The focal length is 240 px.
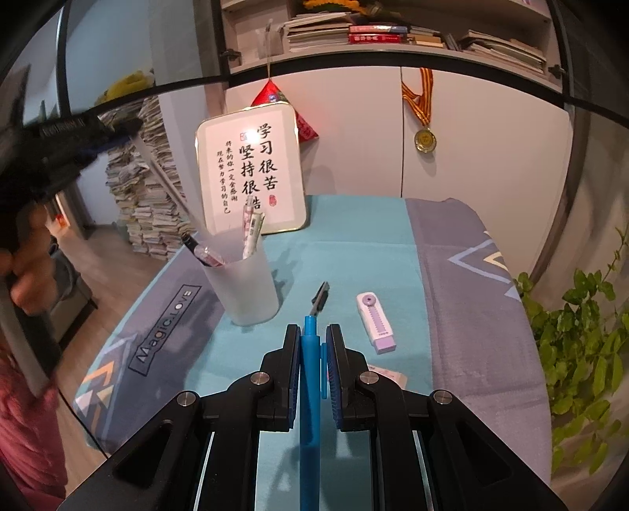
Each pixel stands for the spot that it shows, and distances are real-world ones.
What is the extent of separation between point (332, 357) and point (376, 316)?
0.168 meters

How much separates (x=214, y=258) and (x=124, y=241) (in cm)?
217.7

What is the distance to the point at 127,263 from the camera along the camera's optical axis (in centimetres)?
141.4

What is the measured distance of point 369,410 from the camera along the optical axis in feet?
0.227

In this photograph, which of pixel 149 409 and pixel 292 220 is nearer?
pixel 149 409

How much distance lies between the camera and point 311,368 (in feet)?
0.363

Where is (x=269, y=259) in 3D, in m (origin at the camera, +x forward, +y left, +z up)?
(0.373, 0.066, 0.014)

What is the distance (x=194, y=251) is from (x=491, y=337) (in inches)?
12.72

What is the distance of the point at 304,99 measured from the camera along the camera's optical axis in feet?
1.764

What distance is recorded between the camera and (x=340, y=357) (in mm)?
93

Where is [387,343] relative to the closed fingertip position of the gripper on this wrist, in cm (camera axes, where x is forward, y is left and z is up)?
(9.8, -7.4, -3.9)

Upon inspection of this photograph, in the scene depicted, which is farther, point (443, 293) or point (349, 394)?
point (443, 293)

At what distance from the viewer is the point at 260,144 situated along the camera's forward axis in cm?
38.4

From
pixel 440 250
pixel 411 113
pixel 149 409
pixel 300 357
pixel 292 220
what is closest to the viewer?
pixel 300 357

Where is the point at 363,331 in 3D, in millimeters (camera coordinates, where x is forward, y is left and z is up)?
(256, -56, -69)

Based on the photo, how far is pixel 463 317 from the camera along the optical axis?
247mm

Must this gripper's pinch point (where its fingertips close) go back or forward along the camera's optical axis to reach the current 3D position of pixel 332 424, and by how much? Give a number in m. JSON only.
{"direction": "forward", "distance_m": 0.052}

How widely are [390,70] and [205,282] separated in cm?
62.3

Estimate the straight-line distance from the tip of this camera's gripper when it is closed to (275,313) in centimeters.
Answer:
16.5

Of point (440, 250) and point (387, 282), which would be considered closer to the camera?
point (387, 282)

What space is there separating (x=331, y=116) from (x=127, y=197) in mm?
1305

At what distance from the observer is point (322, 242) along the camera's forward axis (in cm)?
39.2

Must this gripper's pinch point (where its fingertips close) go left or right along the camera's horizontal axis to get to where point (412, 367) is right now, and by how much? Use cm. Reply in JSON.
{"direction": "right", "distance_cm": 9.9}

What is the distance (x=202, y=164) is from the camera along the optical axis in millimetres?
392

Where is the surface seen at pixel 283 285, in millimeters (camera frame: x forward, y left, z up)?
(325, 39, -24)

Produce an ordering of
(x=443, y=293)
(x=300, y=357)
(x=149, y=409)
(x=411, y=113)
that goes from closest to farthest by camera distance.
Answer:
1. (x=300, y=357)
2. (x=149, y=409)
3. (x=443, y=293)
4. (x=411, y=113)

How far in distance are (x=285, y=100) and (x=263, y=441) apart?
0.670m
